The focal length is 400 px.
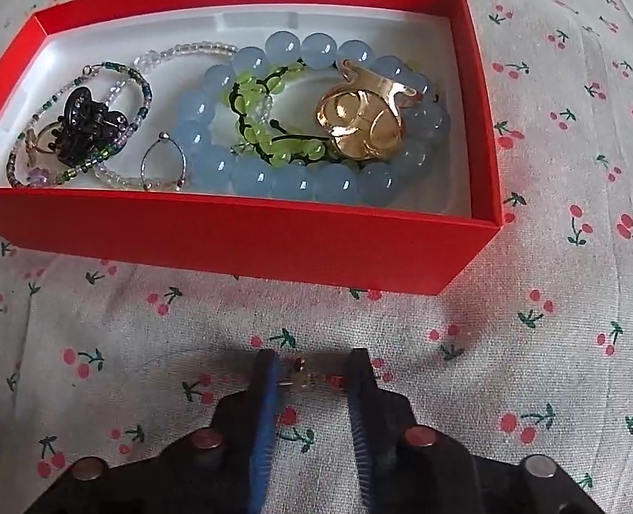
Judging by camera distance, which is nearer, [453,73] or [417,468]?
[417,468]

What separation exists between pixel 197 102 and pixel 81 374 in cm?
10.4

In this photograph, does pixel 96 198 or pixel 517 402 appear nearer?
pixel 96 198

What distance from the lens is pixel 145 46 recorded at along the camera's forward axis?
12.9 cm

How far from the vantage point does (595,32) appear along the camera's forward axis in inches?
6.34

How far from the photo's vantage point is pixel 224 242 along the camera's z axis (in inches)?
4.13

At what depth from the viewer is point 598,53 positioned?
0.154m

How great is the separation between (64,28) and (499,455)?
238 mm

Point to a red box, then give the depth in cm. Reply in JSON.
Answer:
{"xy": [223, 237], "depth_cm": 10.2}

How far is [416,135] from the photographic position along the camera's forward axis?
10.0cm

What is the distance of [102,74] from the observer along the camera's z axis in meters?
0.128

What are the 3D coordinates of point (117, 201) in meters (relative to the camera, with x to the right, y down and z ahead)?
(-0.048, -0.013, 0.087)

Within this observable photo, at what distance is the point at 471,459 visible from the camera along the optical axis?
0.070 meters

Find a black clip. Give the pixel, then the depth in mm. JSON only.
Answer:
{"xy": [81, 126], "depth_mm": 105}

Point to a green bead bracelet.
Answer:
[262, 126]

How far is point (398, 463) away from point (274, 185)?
0.073 metres

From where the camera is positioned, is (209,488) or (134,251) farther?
(134,251)

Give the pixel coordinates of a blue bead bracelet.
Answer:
(300, 175)

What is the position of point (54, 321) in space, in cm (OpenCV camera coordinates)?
(-10.2, 2.5, 13.0)

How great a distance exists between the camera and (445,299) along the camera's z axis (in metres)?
0.126

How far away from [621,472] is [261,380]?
129mm
